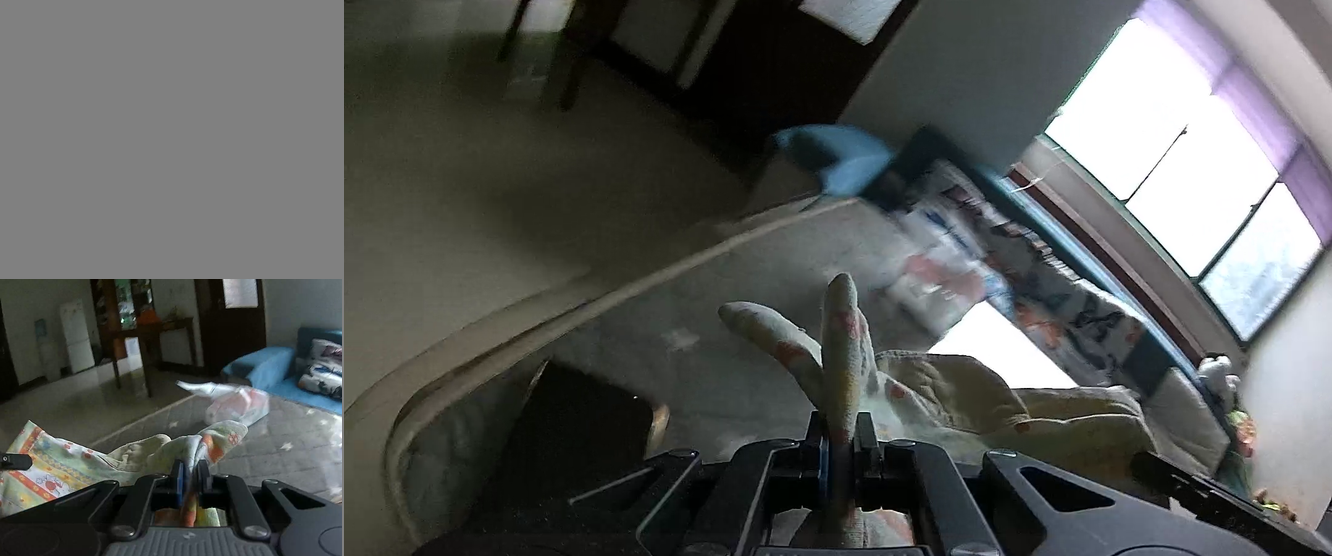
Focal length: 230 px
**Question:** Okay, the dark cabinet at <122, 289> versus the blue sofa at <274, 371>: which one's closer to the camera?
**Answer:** The blue sofa

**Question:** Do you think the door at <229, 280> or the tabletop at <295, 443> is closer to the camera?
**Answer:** The tabletop

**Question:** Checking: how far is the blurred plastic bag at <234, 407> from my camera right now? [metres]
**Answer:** Around 0.43 meters

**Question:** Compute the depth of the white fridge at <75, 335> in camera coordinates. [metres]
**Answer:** Around 3.89 meters

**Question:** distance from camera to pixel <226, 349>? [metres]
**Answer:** Around 2.45 meters

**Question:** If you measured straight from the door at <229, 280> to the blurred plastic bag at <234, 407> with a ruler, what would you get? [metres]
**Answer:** Around 2.39 meters

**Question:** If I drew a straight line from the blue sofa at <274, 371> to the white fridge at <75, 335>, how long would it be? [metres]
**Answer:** Around 3.84 meters

